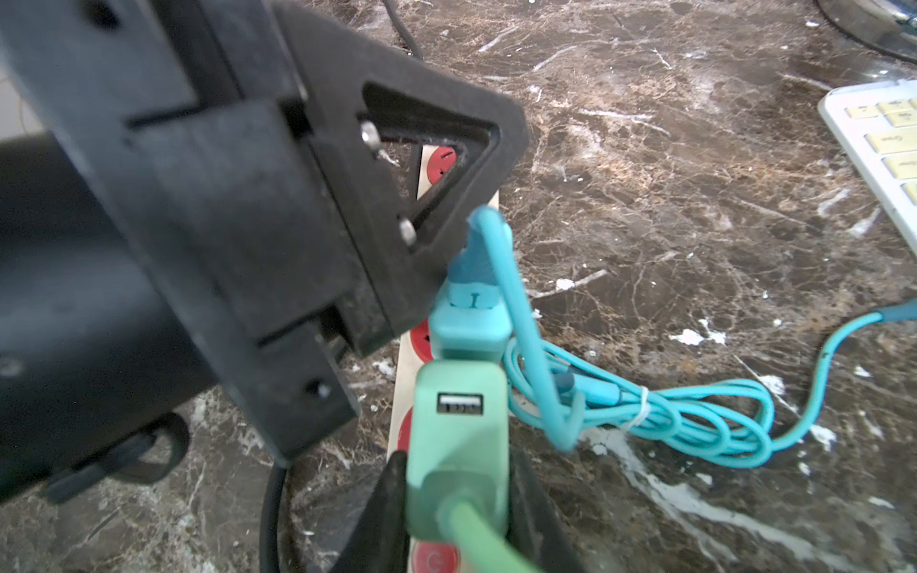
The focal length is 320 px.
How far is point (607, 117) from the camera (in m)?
0.222
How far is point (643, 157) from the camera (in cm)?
20.4
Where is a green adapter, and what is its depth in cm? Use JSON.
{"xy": [460, 422], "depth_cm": 8.0}
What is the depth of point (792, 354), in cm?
14.8
